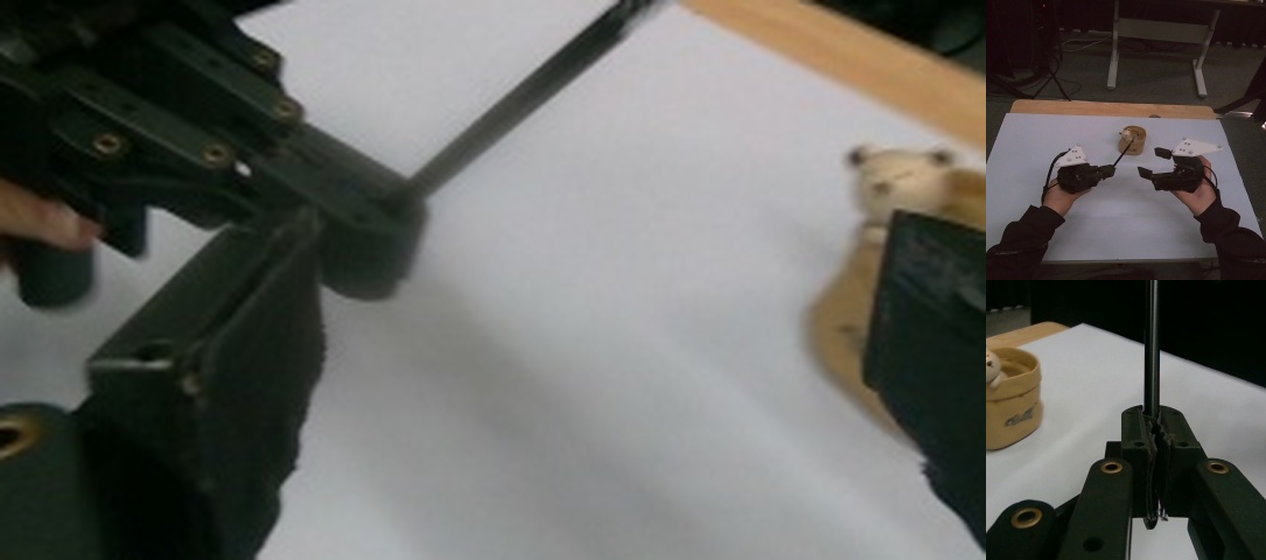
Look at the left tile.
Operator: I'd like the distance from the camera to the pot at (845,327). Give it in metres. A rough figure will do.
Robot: 0.29 metres.
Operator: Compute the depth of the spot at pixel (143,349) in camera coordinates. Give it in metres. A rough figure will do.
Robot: 0.07 metres.
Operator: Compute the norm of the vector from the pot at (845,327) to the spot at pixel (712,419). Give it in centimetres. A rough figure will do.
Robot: 6 centimetres.
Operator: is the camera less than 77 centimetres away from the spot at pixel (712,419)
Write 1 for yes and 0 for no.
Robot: 1
